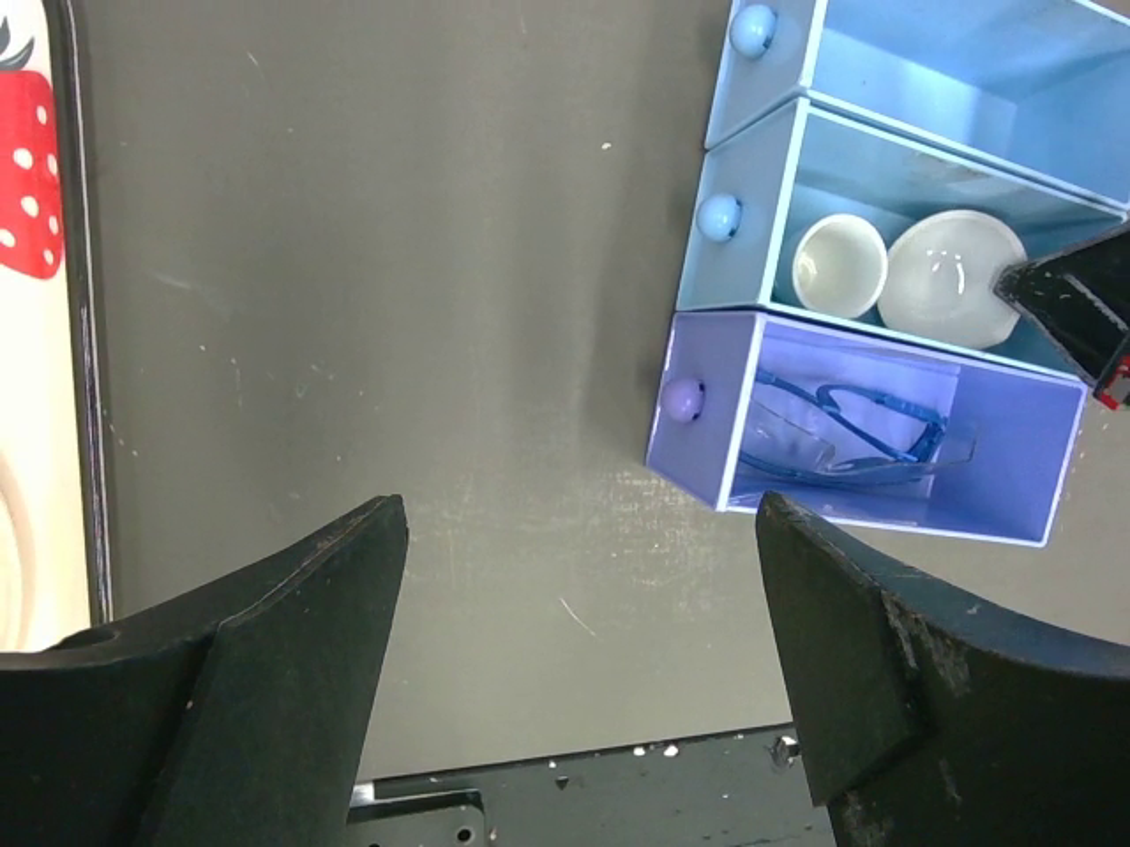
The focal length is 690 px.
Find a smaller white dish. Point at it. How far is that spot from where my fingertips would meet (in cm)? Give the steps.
Where the fingertips would meet: pixel (578, 513), depth ~ 14.9 cm
Smaller white dish: pixel (841, 251), depth ~ 30.5 cm
Ahead = object depth - fingertip depth = 30.5 - 14.9 = 15.6 cm
Right of the fingertips ~ 11.8 cm
Down from the fingertips ~ -9.6 cm
Total distance = sqrt(ahead**2 + right**2 + down**2) = sqrt(15.6**2 + 11.8**2 + (-9.6)**2) = 21.8 cm
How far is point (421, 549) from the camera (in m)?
0.303
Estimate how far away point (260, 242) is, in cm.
27.2
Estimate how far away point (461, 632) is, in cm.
31.3
